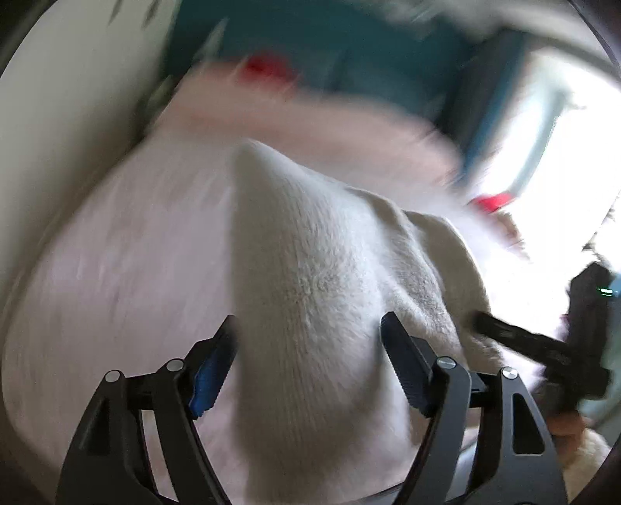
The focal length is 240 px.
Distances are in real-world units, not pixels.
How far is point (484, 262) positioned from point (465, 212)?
16.82 inches

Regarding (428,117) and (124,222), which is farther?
(428,117)

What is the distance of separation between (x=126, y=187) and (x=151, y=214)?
0.138 m

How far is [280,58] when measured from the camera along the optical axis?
105.1 cm

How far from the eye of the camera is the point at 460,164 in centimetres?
148.2

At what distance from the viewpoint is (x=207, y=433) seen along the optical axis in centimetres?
17.9

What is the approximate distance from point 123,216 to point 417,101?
87.70 inches

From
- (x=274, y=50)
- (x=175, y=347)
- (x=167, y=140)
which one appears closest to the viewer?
(x=175, y=347)

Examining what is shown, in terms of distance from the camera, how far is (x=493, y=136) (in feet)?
4.856

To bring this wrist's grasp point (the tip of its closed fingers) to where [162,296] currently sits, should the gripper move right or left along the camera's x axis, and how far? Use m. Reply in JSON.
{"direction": "left", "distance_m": 0.200}

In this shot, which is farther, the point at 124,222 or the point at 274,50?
the point at 274,50

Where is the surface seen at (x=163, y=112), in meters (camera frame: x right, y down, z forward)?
(-0.591, -0.567, 0.711)

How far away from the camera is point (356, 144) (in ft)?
3.350

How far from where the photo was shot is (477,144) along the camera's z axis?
1.610 m

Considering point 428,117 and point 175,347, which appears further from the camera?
point 428,117

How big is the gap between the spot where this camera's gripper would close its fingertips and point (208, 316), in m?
0.208

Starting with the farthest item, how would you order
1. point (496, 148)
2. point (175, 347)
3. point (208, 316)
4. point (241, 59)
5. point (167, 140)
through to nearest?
point (496, 148) > point (241, 59) > point (167, 140) > point (208, 316) > point (175, 347)

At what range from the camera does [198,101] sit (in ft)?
2.417

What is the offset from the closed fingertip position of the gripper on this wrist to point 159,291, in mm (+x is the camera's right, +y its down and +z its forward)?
(-208, 19, 151)

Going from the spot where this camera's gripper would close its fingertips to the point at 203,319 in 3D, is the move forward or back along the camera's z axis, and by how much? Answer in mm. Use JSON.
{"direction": "forward", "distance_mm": 148}

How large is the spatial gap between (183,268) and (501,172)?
256.2 centimetres

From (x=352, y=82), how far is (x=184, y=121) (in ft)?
4.480

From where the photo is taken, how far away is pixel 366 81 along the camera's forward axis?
1.494m

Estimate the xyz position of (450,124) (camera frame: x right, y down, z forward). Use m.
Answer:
(1.396, -1.265, 1.804)

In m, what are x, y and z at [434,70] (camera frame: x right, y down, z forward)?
(1.144, -1.658, 1.480)

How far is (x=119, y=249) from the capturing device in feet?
0.980

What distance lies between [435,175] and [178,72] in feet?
6.805
